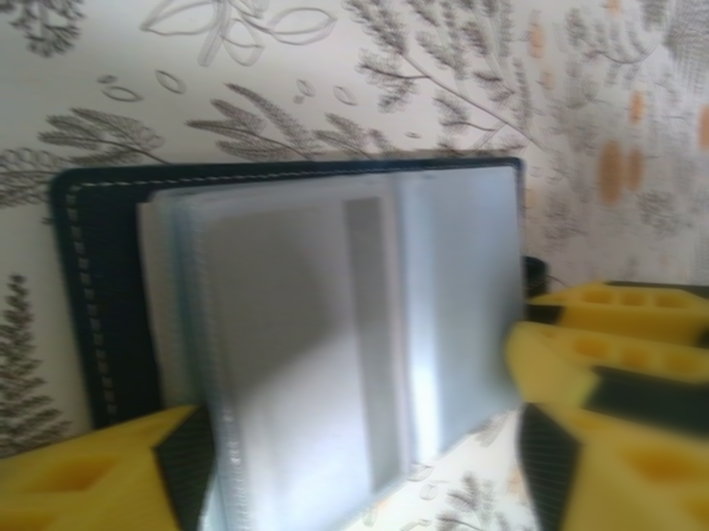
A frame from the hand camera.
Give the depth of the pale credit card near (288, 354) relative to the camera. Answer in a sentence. Looking through the camera, the pale credit card near (288, 354) is about 3.9 inches away.
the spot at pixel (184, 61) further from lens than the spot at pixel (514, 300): no
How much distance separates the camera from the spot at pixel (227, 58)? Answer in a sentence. The photo places the spot at pixel (227, 58) at a depth of 3.9 inches.
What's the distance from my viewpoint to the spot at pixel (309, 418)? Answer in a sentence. In this image, the depth of the spot at pixel (309, 418) is roughly 4.1 inches.
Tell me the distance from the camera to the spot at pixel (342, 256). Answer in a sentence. The spot at pixel (342, 256) lies at roughly 4.2 inches from the camera.
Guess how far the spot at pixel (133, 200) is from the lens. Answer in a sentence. Measured from the camera, the spot at pixel (133, 200) is 3.4 inches away.
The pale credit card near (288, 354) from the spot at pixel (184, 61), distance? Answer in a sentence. The distance separating the pale credit card near (288, 354) and the spot at pixel (184, 61) is roughly 2.7 inches.
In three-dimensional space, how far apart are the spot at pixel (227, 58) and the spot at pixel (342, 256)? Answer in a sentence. distance from the spot at pixel (227, 58) to the spot at pixel (342, 256) is roughly 2.1 inches
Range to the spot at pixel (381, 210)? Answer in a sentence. Looking through the camera, the spot at pixel (381, 210) is about 4.6 inches away.
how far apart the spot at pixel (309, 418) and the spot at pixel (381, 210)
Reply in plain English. Straight-line distance, the spot at pixel (309, 418) to the spot at pixel (381, 210): 2.2 inches.
